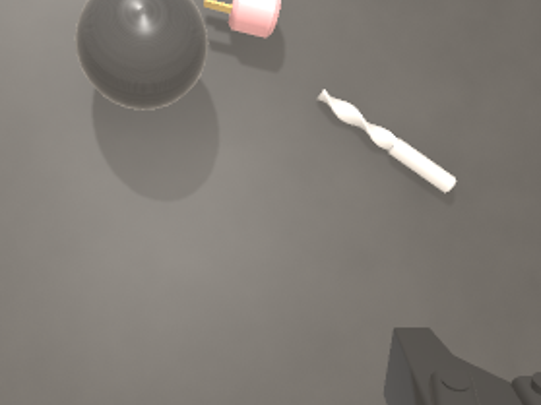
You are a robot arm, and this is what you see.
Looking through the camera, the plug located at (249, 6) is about 336 millimetres away.
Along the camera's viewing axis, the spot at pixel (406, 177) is 363 millimetres out.
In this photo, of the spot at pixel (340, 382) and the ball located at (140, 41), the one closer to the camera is the ball located at (140, 41).
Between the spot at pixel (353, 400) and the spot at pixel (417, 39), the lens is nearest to the spot at pixel (353, 400).
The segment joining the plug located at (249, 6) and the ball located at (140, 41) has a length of 81 millimetres.
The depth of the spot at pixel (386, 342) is 341 millimetres.
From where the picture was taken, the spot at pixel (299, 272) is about 339 millimetres away.
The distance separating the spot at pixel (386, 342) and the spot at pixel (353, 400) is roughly 36 millimetres.
